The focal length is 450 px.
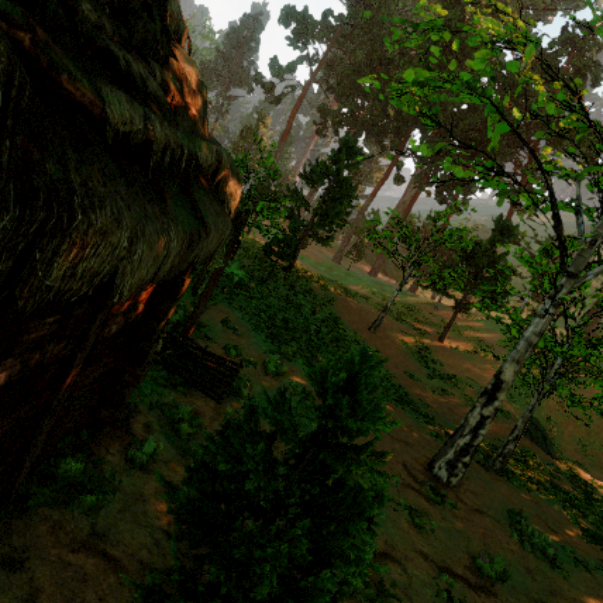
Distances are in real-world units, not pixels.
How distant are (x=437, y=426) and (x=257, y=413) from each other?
13484 millimetres

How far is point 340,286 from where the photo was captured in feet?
104

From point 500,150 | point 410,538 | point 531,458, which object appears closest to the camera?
point 410,538

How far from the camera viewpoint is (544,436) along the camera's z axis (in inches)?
814

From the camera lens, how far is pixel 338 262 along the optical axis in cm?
4784

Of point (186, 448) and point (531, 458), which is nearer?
point (186, 448)

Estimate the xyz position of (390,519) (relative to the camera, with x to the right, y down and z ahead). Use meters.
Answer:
(1.75, 4.31, 9.65)

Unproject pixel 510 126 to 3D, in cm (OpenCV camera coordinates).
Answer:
(484, -412, 1050)

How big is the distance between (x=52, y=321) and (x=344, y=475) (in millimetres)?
2748

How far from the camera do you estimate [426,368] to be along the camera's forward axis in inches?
935

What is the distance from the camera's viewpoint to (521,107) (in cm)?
4218

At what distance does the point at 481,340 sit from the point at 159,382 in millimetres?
29257

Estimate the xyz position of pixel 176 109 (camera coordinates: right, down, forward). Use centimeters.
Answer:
(-127, -196, 433)

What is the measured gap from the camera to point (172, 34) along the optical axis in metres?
4.50

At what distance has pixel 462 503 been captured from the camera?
38.0 feet

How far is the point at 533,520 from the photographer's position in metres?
12.6

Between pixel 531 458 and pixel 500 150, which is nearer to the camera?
pixel 531 458

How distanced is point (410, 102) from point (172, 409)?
888 cm

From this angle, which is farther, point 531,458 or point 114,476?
point 531,458

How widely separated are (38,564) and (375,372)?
410 cm

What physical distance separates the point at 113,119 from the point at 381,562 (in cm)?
837

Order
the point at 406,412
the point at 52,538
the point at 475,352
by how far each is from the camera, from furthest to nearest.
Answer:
the point at 475,352, the point at 406,412, the point at 52,538

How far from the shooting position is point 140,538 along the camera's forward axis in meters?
5.73
